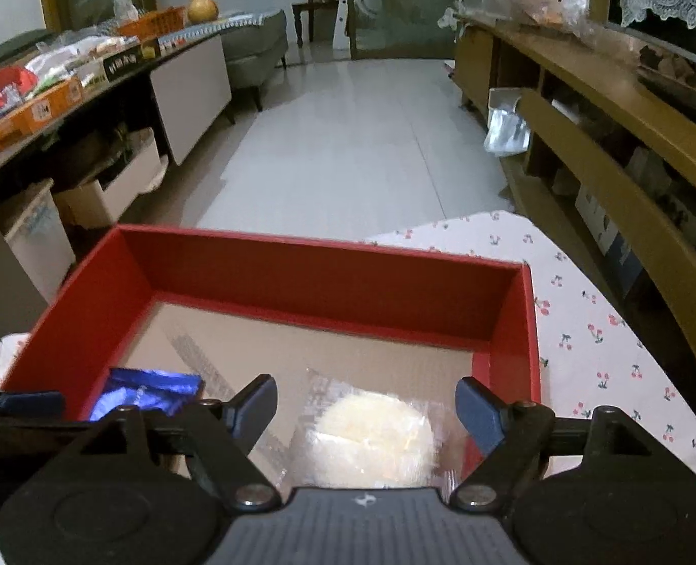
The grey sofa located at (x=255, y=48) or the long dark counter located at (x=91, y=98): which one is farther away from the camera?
The grey sofa.
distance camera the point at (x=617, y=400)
Looks like 19.1 centimetres.
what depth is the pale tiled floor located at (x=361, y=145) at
The camera is 108.5 centimetres from the pale tiled floor located at (x=361, y=145).
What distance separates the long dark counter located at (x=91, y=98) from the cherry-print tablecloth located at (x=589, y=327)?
roughly 77.3 centimetres
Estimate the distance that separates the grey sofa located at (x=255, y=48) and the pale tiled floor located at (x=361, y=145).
I'd say 62.2 centimetres.
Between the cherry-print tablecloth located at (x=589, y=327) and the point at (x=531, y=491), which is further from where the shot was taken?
The cherry-print tablecloth located at (x=589, y=327), I'd say.
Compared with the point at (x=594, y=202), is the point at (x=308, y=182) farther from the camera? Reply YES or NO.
YES
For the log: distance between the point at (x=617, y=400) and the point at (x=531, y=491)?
That's roughly 20.5 centimetres.
